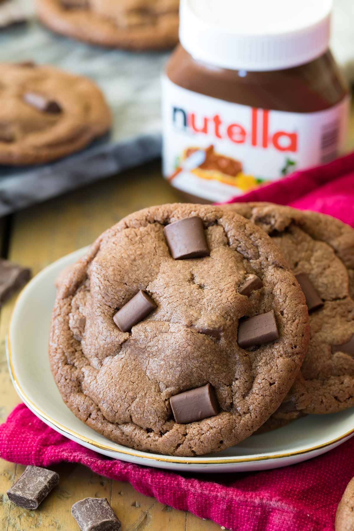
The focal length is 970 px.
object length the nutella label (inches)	3.4
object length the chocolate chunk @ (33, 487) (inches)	0.7
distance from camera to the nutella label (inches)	18.0
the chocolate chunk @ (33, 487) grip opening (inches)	0.5
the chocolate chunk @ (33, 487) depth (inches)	13.6
